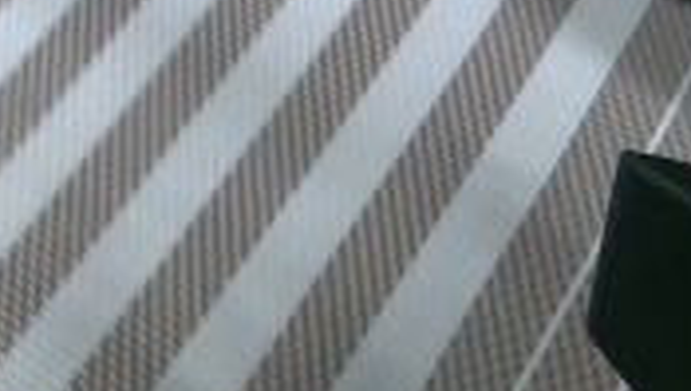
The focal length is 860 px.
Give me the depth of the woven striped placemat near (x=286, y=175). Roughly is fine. About 6 in.
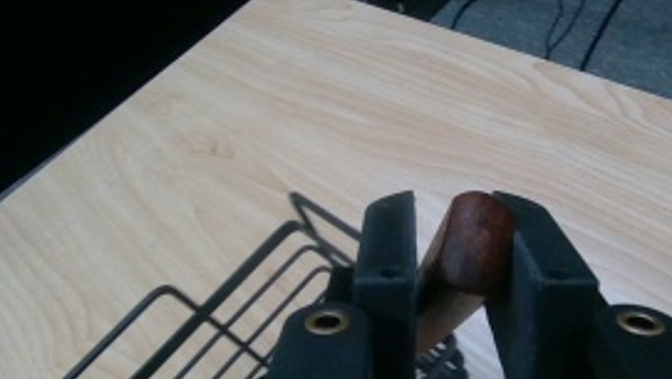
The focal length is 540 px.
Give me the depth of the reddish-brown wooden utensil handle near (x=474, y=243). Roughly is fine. About 3 in.
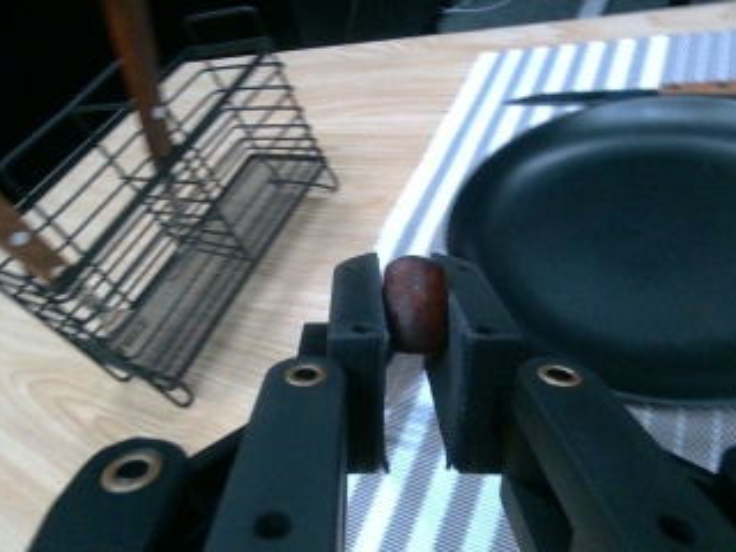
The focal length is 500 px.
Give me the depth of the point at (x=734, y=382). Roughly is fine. About 8 in.
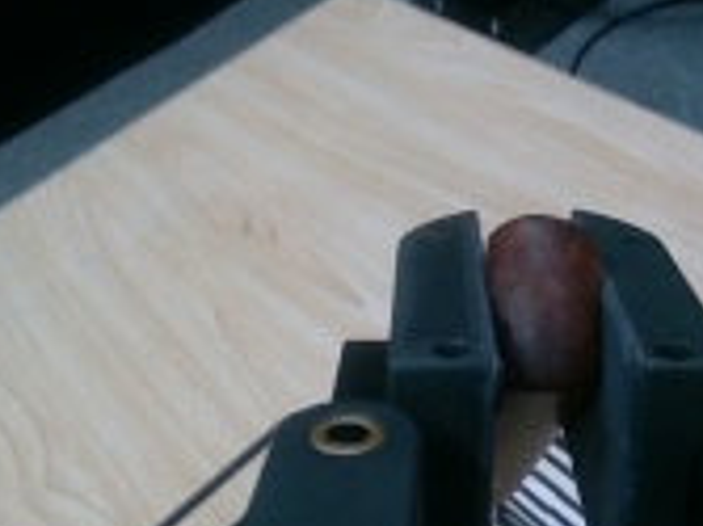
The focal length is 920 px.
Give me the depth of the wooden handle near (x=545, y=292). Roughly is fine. About 4 in.
